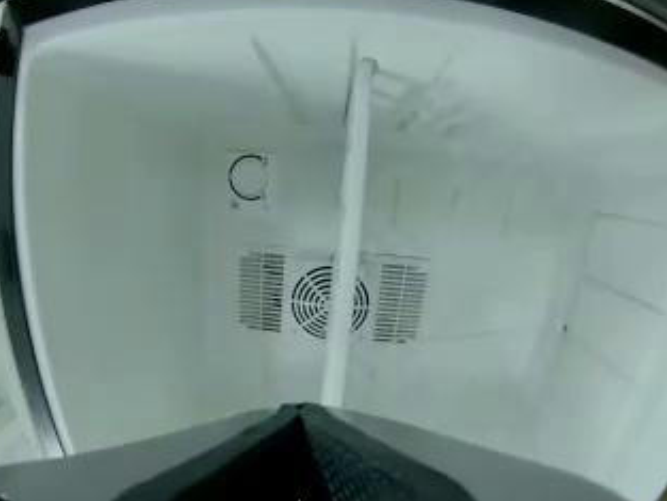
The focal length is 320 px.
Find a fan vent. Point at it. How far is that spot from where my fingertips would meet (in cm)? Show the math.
Where the fingertips would meet: pixel (278, 397), depth ~ 10.7 cm
Fan vent: pixel (263, 267), depth ~ 33.1 cm
Ahead = object depth - fingertip depth = 33.1 - 10.7 = 22.4 cm
Right of the fingertips ~ -3.0 cm
Down from the fingertips ~ -3.1 cm
Straight-line distance = sqrt(ahead**2 + right**2 + down**2) = sqrt(22.4**2 + (-3.0)**2 + (-3.1)**2) = 22.8 cm
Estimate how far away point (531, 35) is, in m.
0.088
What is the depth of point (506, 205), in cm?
29.3
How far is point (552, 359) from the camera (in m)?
0.284
